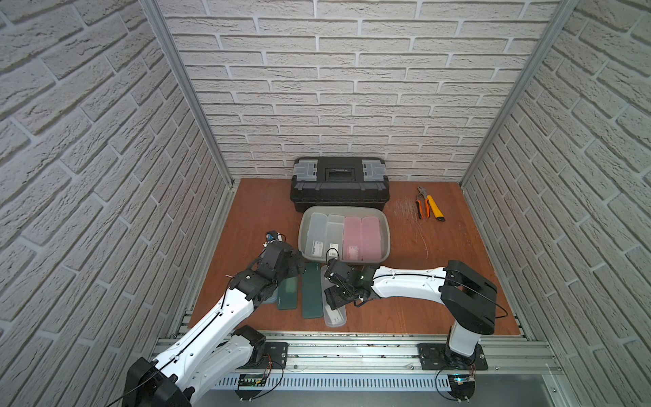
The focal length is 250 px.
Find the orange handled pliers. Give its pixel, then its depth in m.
(423, 193), 1.184 m
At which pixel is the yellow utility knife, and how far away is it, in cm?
(439, 216), 109.1 cm
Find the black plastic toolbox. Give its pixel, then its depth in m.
(320, 181), 0.987 m
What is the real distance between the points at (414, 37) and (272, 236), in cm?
77.0
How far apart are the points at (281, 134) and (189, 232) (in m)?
0.542
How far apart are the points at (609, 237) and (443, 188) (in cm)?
65.9
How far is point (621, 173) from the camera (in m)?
0.571
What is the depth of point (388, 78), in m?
0.880
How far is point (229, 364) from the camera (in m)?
0.574
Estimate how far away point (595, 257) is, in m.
0.634
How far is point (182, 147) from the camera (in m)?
0.896
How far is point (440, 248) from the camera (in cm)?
100.5
